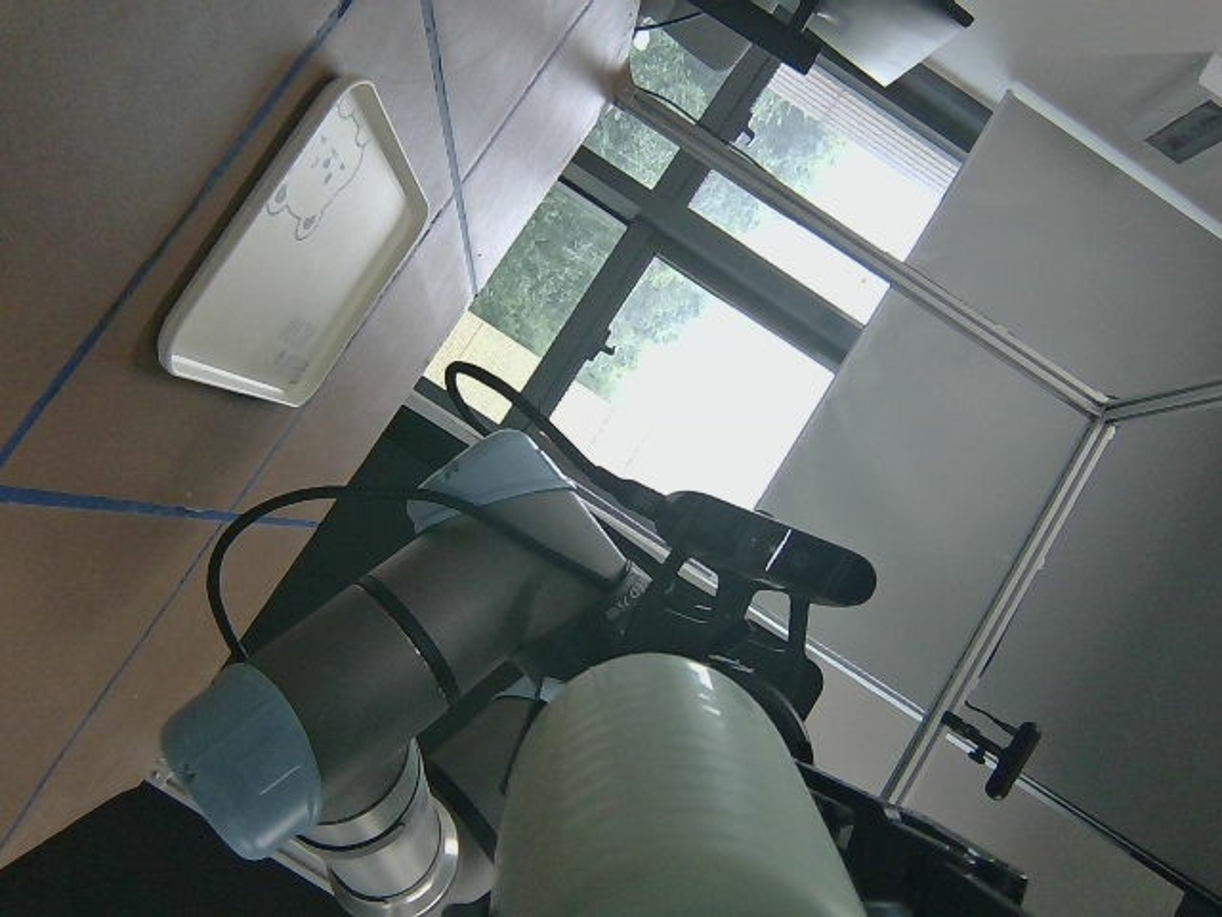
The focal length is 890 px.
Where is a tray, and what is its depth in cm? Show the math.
Position in the image: (333, 218)
Endpoints: (220, 385), (392, 128)
Size in pixels = √((392 − 220)² + (385 − 128)²) = 309 px
Physical size ≈ 22.5 cm
Distance from the camera = focal length × physical size ÷ size in pixels = 890 × 22.5 ÷ 309 = 64.8 cm
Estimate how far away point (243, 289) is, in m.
0.596
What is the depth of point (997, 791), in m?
1.249
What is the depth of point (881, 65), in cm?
122.2
